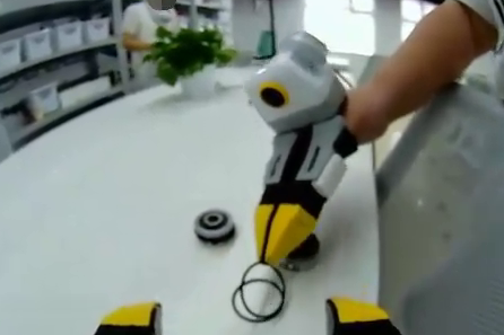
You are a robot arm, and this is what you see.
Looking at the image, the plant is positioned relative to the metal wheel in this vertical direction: up.
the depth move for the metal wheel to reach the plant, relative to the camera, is farther
